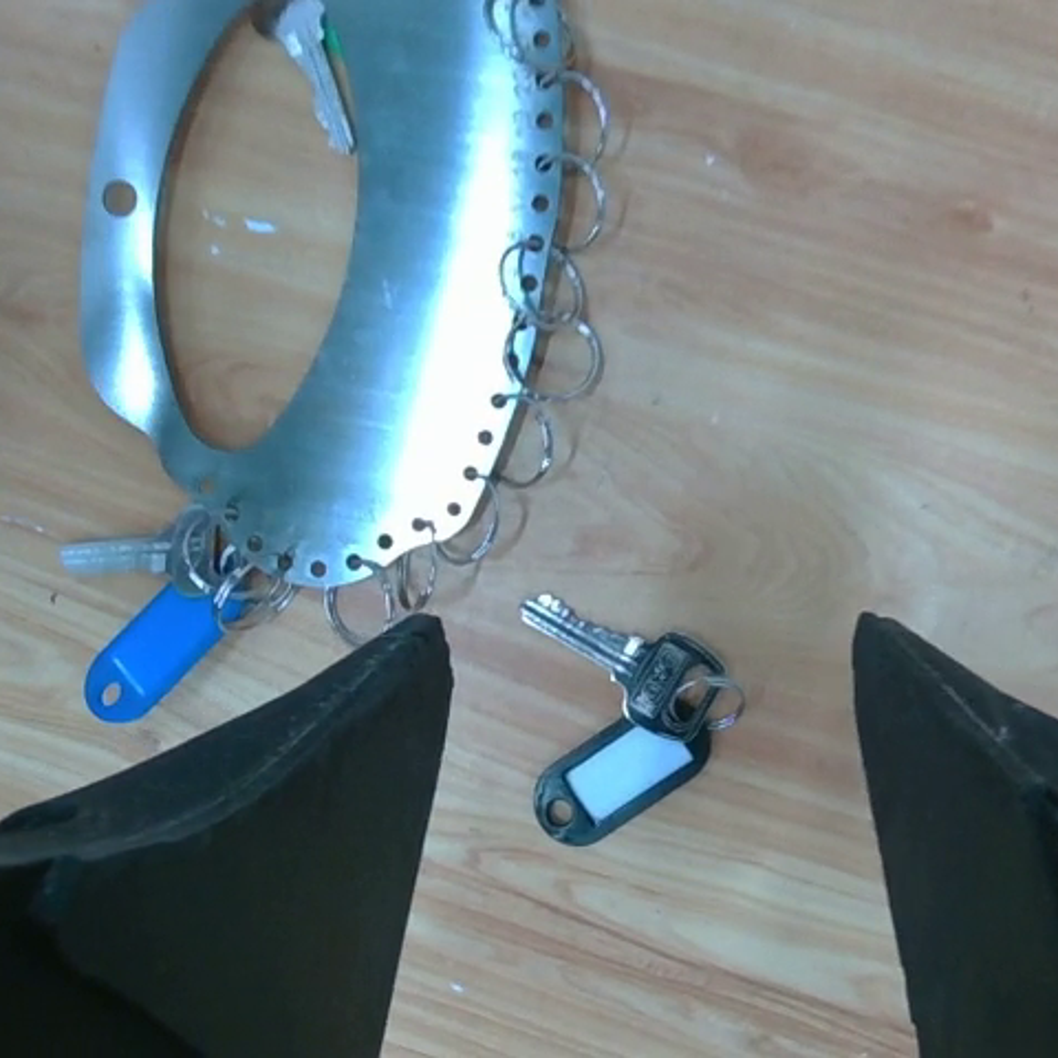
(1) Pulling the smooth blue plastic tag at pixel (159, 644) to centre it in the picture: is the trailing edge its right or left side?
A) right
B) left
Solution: B) left
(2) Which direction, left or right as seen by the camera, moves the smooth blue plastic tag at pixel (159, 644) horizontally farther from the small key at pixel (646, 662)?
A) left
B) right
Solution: A) left
